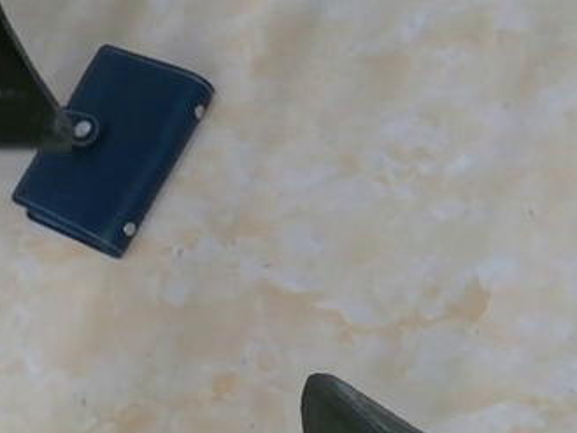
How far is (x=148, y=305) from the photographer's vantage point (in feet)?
1.228

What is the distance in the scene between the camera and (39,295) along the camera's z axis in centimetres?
39.4

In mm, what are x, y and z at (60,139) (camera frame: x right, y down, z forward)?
(-104, -36, 337)

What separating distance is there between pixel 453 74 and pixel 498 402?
157 millimetres

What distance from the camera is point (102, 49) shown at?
43.1cm

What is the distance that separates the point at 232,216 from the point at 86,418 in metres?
0.124

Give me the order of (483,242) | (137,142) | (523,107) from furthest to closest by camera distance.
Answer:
(137,142) → (523,107) → (483,242)

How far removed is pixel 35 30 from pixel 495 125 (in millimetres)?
287

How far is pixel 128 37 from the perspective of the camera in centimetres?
45.4

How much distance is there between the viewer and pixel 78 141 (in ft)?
1.326

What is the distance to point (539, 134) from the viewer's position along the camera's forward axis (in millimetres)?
363

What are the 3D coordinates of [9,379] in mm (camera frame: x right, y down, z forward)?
(-146, 85, 376)

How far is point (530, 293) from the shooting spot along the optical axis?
33.4 cm

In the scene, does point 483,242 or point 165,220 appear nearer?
point 483,242

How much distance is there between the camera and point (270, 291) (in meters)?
0.362

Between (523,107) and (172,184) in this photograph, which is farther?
(172,184)

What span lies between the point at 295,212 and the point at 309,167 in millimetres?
25

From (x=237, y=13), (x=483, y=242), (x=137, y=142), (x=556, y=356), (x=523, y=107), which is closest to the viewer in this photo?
(x=556, y=356)

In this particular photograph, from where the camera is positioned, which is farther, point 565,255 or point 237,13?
point 237,13

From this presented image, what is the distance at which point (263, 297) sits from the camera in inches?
14.22

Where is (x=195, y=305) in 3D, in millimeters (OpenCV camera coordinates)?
(-46, 44, 368)

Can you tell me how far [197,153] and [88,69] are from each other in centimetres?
8.7

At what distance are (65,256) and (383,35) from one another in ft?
0.656
